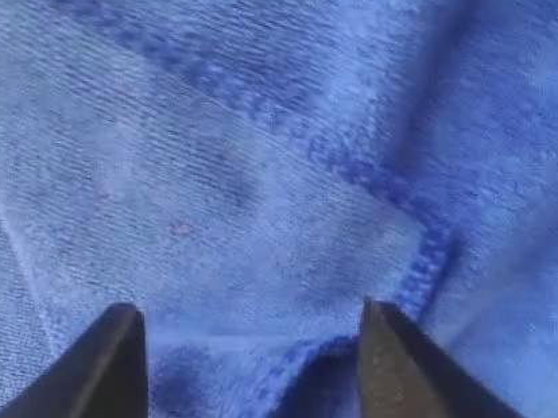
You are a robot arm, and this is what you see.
### The blue towel at column 227, row 105: does the gripper go up or down in its camera picture to point straight at it?
up

### tcp to the blue towel at column 227, row 105 along the approach axis, how far
approximately 2.6 cm

### State the lateral offset of the blue towel at column 227, row 105 with respect to the gripper tips.
left: 0.4 cm

